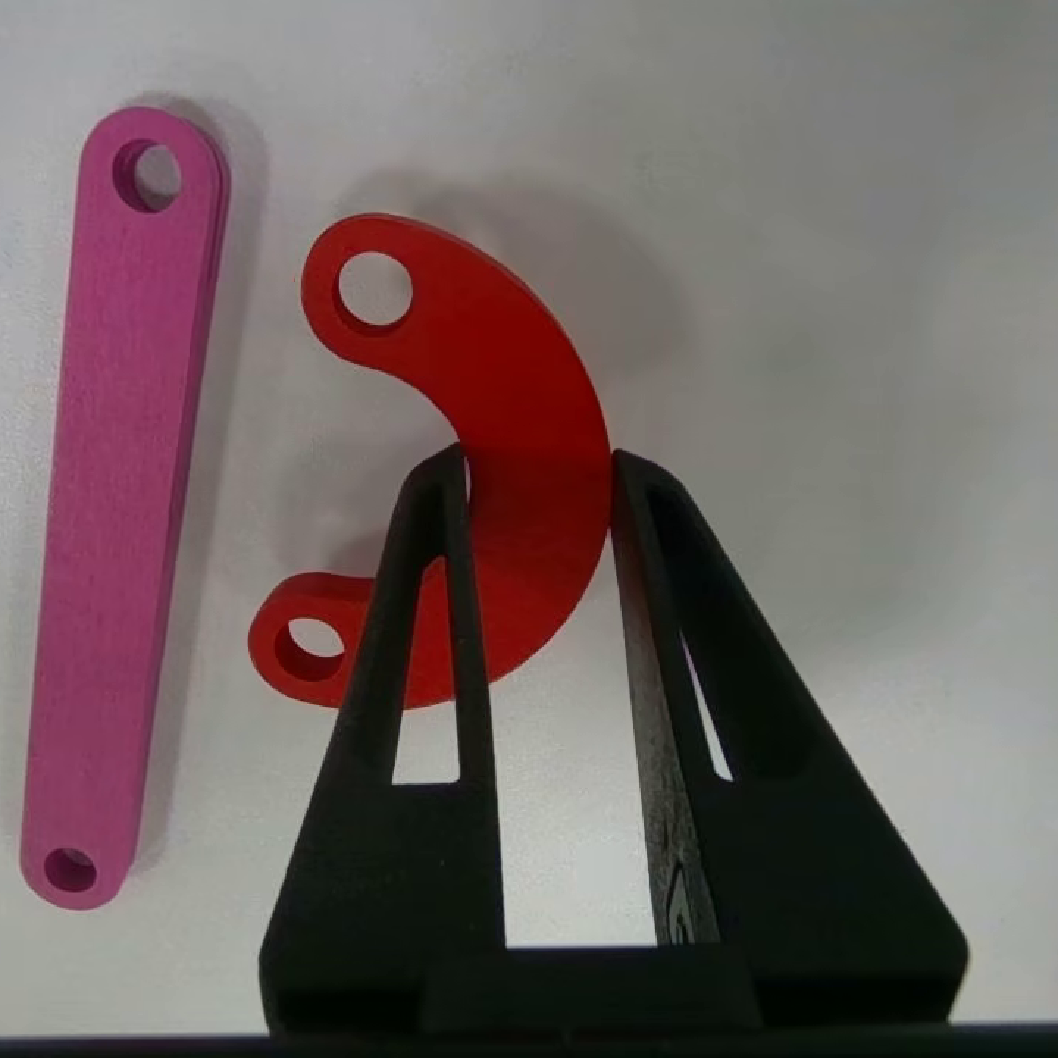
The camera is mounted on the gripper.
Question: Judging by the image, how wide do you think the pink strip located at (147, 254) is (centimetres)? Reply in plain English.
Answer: A grasp on the pink strip located at (147, 254) requires a jaw opening of about 2.0 cm.

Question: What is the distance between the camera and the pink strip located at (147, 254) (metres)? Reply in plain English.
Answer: The pink strip located at (147, 254) sits 0.127 m from the camera.

